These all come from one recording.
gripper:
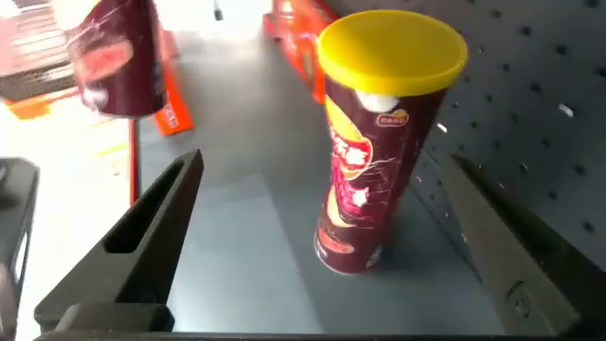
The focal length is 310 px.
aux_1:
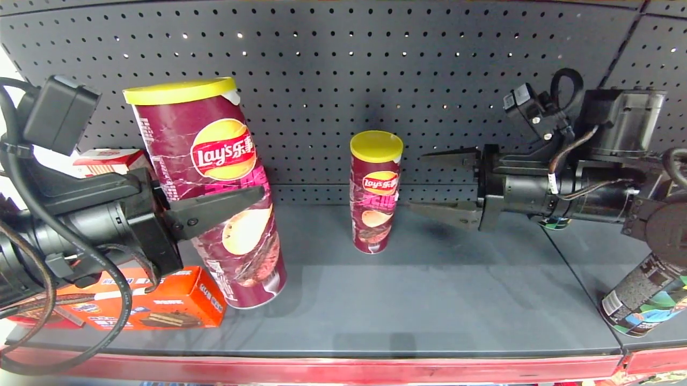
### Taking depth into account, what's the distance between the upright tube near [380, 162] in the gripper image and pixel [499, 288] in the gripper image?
86 mm

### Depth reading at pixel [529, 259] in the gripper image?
76 mm

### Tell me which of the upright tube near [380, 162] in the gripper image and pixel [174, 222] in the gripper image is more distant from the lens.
the upright tube near [380, 162] in the gripper image

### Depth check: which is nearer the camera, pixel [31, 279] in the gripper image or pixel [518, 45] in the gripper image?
pixel [518, 45] in the gripper image

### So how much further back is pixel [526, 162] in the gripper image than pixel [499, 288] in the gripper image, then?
124 mm

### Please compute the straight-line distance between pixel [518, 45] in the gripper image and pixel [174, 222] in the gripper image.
232 mm

